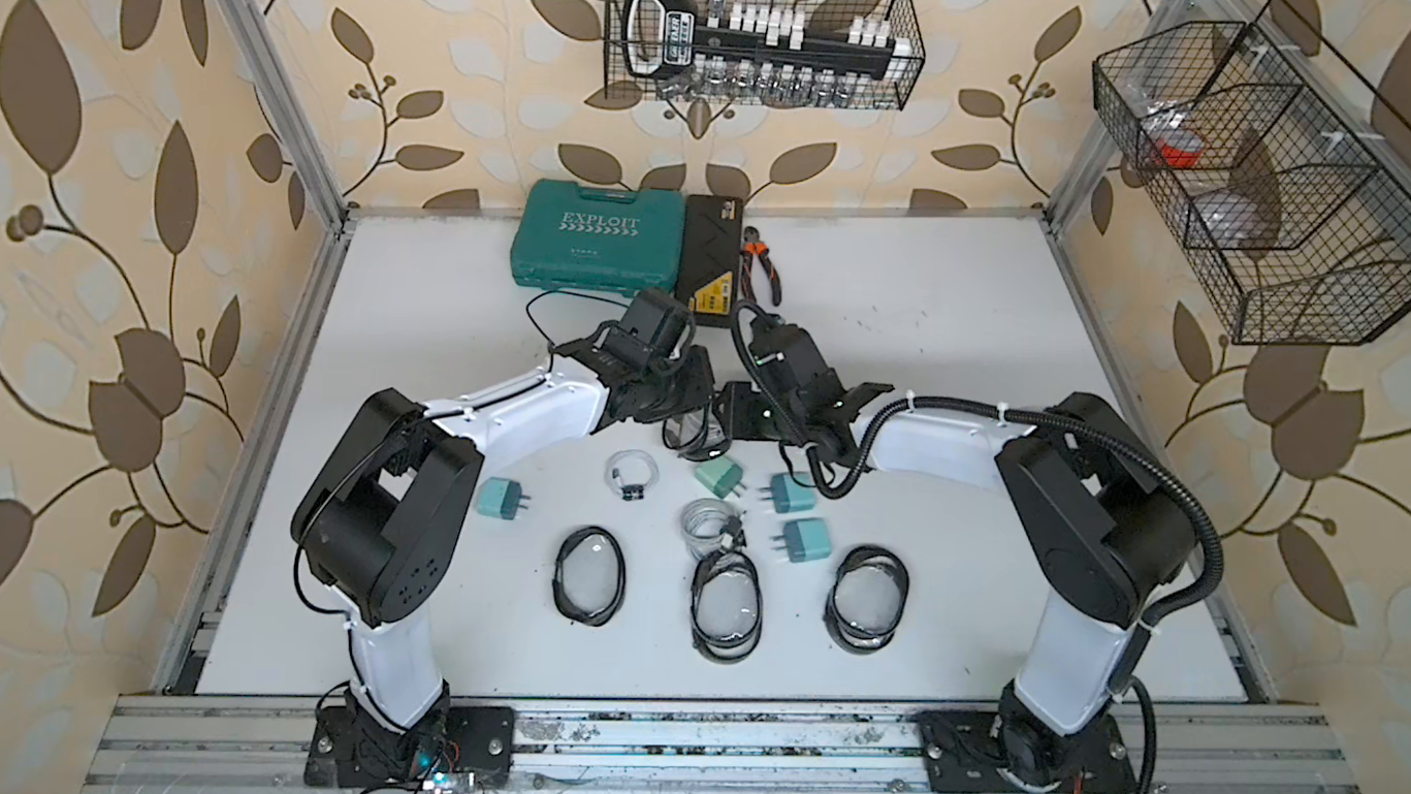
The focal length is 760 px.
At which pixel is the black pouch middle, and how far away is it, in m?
(728, 580), 0.862 m
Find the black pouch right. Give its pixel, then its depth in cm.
(861, 609), 83.4 cm
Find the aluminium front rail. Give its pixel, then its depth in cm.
(726, 747), 76.9 cm
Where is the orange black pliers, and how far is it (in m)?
(752, 247), 1.173 m
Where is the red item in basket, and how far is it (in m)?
(1167, 154), 0.827 m
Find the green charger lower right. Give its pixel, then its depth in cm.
(806, 540), 87.5 cm
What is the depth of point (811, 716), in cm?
78.7
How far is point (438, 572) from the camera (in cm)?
51.4
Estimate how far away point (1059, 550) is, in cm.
50.3
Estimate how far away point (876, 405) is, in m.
0.684
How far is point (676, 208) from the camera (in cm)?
118.0
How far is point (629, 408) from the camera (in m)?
0.701
